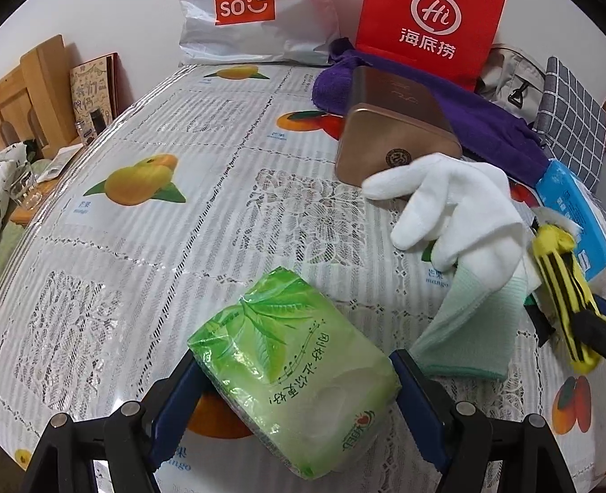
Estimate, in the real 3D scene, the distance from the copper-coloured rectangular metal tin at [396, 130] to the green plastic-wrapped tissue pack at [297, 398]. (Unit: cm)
around 15.8 centimetres
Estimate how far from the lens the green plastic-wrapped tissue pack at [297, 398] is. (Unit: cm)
around 8.2 centimetres
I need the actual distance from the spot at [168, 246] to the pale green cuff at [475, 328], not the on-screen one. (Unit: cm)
around 17.7 centimetres
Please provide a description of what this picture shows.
A gripper is positioned around a green plastic-wrapped pack on a fruit-patterned tablecloth, with a white glove, a brown tin, a purple cloth and bags also on the table.
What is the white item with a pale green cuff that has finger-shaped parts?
A work glove.
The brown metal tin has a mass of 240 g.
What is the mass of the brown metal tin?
240 g.
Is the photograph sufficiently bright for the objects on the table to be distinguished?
Yes, the scene is bright enough for the objects to be seen clearly.
